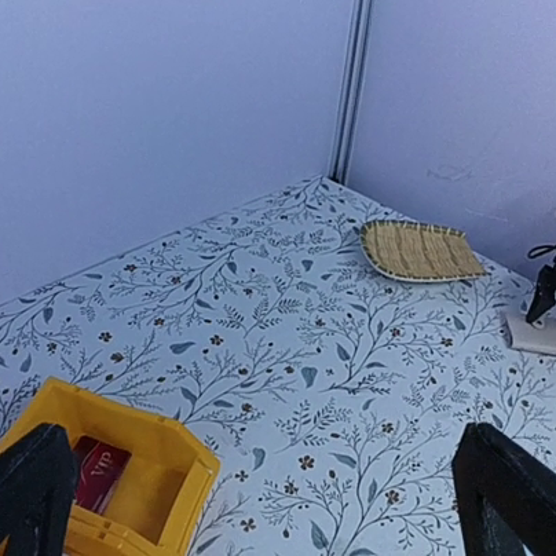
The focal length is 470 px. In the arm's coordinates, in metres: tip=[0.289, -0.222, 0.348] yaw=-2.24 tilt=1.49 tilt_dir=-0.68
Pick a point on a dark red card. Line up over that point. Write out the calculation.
Dark red card: pixel (103, 463)
Going straight down, the gripper lands: below the picture
Error right in the picture: about -0.122 m
Error up in the picture: about 0.166 m
Picture right, in the arm's axes = (cos(yaw), sin(yaw)) = (cos(-2.24), sin(-2.24)) = (-0.620, -0.784)
Picture up, in the arm's axes = (-sin(yaw), cos(yaw)) = (0.784, -0.620)
Move = error right * picture right + error up * picture up = -0.122 * (-0.620, -0.784) + 0.166 * (0.784, -0.620) = (0.206, -0.007) m
Target = tip + move = (0.289, -0.222) + (0.206, -0.007) = (0.495, -0.229) m
Length of the move = sqrt(0.206^2 + (-0.007)^2) = 0.206 m
Lined up to begin with (within 0.02 m)? 0.206 >= 0.02, so no
